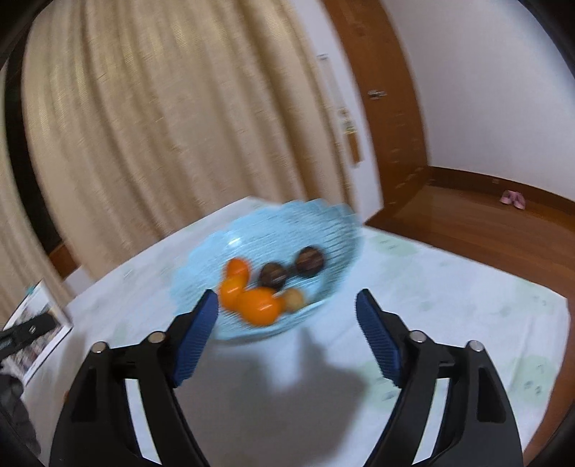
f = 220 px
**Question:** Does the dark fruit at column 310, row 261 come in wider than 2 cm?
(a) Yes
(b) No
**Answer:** a

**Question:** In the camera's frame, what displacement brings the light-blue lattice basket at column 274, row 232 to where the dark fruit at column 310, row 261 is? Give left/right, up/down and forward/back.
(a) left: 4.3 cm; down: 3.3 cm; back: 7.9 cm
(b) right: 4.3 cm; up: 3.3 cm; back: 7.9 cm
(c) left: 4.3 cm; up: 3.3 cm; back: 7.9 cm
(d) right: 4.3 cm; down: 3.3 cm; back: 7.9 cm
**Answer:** d

